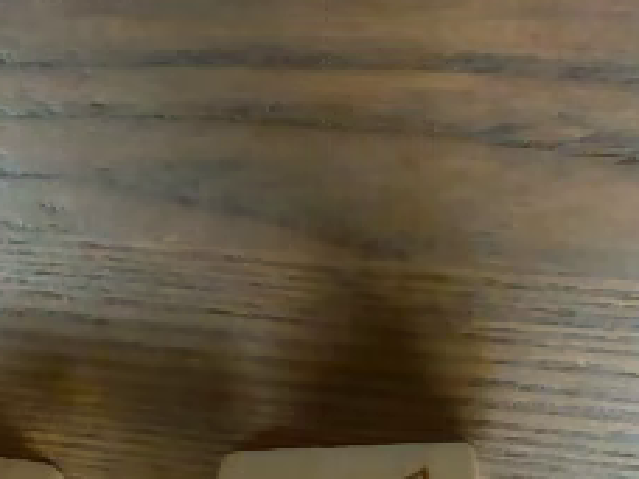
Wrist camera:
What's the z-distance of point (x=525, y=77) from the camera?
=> 81 millimeters.
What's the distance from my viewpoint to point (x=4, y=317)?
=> 103 millimeters.
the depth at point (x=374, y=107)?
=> 85 millimeters.
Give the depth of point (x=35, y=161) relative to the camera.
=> 93 millimeters.
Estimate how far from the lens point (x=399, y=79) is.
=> 83 millimeters.
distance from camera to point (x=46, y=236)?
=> 97 millimeters.
